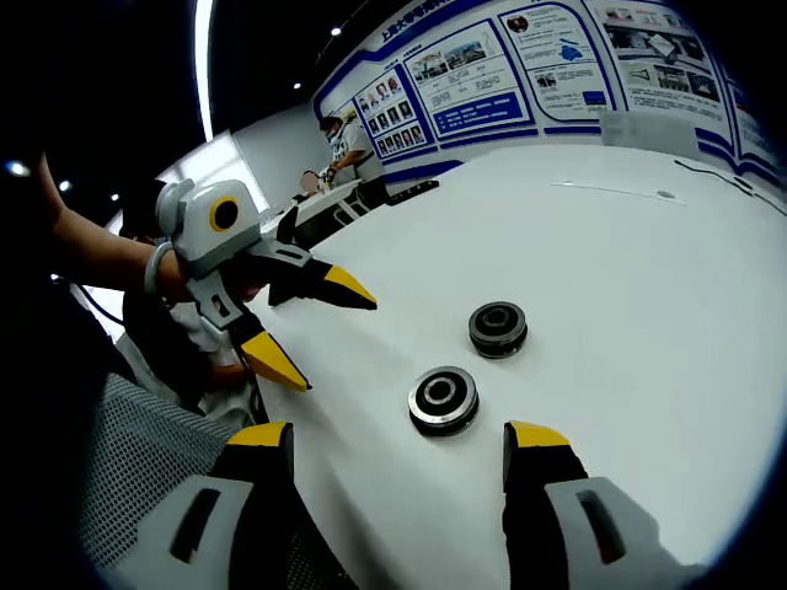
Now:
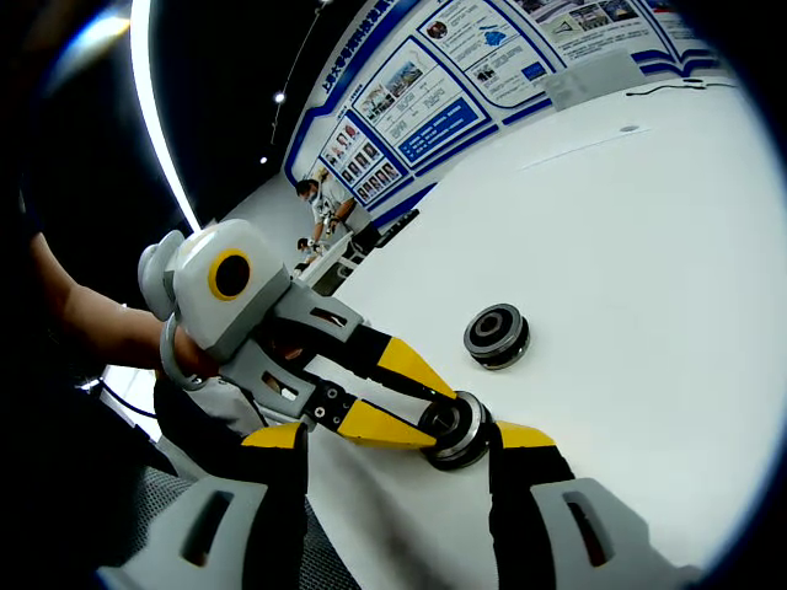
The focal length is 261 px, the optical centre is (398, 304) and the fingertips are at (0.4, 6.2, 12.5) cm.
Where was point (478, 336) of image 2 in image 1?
[484, 324]
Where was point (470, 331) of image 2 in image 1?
[476, 317]
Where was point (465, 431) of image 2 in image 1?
[456, 405]
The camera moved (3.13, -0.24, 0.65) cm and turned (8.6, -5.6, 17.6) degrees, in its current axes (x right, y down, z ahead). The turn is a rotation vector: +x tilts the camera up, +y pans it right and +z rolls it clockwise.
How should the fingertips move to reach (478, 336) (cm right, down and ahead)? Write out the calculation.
In image 1: (484, 324)
Lens distortion: small
Corrected for the turn = (484, 324) rotated by (-8.6, 5.6, -17.6) degrees = (523, 332)
Disparity in x = 523 - 478 = 45 px
Pixels from centre = 523 - 398 = 125 px
Depth = (focal length × move right - pixels from centre × move ahead) / disparity = (261 × 3.13 - 125 × 0.65) / 45 = (816.93 - 81.25) / 45 = 735.68 / 45 = 16.3 cm
Right of the camera ≈ 5.2 cm
Down from the camera ≈ 2.1 cm
Offset = (right, down, depth) - fingertips = (5.2, 2.1, 16.3) - (0.4, 6.2, 12.5) = (4.8, -4.1, 3.8) cm
Between the fingers? no
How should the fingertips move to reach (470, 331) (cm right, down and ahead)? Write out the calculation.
In image 1: (476, 317)
Lens distortion: small
Corrected for the turn = (476, 317) rotated by (-8.6, 5.6, -17.6) degrees = (512, 328)
Disparity in x = 512 - 470 = 42 px
Pixels from centre = 512 - 398 = 114 px
Depth = (focal length × move right - pixels from centre × move ahead) / disparity = (261 × 3.13 - 114 × 0.65) / 42 = (816.93 - 74.1) / 42 = 742.83 / 42 = 17.7 cm
Right of the camera = (x - centre x) × depth / focal length = (470 - 398) × 17.7 / 261 = 4.9 cm
Down from the camera = (y - centre y) × depth / focal length = (331 - 304) × 17.7 / 261 = 1.8 cm
Offset = (right, down, depth) - fingertips = (4.9, 1.8, 17.7) - (0.4, 6.2, 12.5) = (4.5, -4.4, 5.2) cm
Between the fingers? no
